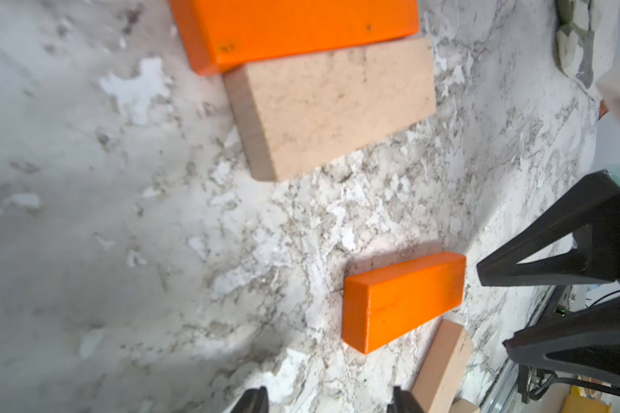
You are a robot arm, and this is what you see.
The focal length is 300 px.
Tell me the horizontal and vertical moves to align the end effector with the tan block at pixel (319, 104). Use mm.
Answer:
2 to the left, 80 up
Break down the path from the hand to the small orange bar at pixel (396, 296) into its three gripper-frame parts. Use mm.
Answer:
31 to the right, 8 up, 40 forward
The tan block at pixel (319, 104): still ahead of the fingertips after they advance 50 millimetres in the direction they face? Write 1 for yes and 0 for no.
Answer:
0
